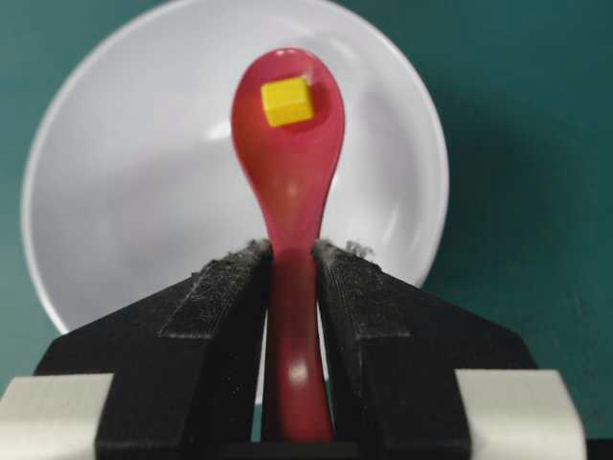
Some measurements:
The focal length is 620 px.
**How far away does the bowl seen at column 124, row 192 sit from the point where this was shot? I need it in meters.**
0.261 m.

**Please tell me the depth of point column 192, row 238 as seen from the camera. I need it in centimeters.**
Depth: 27.3 cm.

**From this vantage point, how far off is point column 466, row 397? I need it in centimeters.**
Around 7.9 cm.

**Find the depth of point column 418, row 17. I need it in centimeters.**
I'd estimate 29.0 cm.

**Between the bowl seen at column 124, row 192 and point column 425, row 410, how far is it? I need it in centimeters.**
Close to 20.8 cm.

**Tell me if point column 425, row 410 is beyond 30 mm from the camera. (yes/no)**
Yes.

